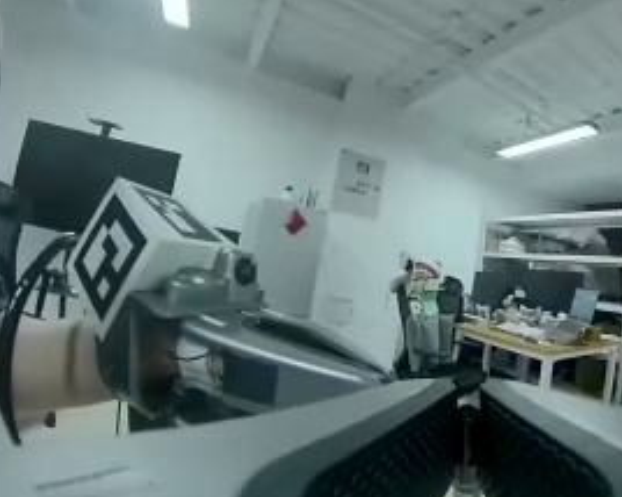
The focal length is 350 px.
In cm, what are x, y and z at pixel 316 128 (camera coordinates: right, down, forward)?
(1.1, -107.0, 318.7)

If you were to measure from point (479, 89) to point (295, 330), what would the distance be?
3084mm

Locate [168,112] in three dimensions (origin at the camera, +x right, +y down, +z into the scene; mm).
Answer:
(-1245, -1076, 2993)

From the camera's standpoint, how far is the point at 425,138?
10.858 ft

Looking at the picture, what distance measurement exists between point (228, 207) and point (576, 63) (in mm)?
2988

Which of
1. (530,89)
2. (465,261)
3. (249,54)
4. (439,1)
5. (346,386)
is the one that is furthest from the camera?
(465,261)

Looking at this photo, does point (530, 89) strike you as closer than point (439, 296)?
Yes

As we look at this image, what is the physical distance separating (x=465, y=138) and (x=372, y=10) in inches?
76.31

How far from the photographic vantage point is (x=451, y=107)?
10.130 ft

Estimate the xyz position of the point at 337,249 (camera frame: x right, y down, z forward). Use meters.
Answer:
(0.222, 0.012, 3.109)

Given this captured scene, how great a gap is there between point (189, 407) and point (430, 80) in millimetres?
3100

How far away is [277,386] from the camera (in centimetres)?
16.7

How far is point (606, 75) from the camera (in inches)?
69.58

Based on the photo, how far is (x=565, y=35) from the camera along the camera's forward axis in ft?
5.283

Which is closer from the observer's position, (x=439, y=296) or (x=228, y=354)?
(x=228, y=354)

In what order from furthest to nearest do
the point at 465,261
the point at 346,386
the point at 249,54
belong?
the point at 465,261, the point at 249,54, the point at 346,386

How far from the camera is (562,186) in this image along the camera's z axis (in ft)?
10.604

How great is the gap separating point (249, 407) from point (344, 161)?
3.065 metres

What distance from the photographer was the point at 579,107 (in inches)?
92.18

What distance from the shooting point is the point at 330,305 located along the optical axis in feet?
10.194

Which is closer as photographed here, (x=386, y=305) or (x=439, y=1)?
(x=439, y=1)

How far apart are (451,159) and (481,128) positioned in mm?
502

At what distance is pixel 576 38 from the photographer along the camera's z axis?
157.6cm
